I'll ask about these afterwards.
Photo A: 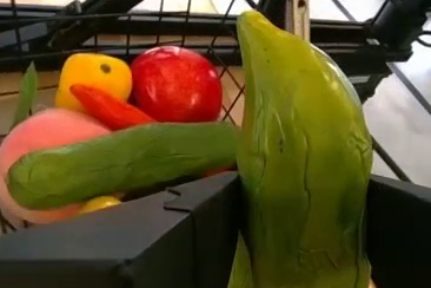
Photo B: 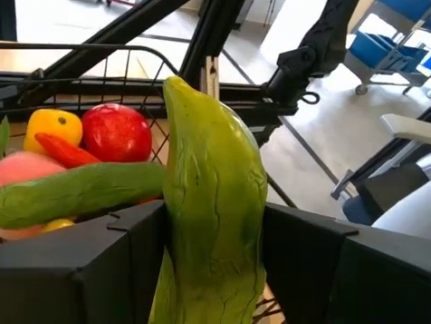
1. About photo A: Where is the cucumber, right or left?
left
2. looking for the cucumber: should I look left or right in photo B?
left
